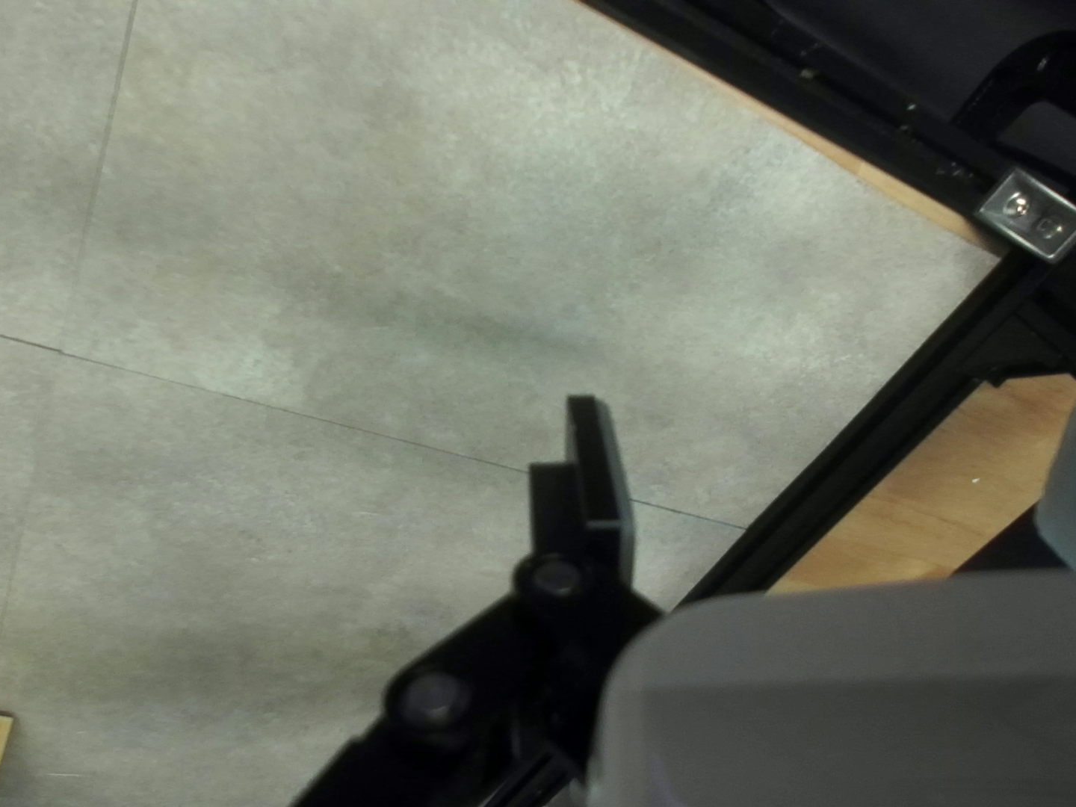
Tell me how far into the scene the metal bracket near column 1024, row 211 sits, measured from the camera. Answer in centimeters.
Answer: 28.8 cm.
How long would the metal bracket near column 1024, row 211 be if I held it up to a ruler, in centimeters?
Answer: 3.4 cm.
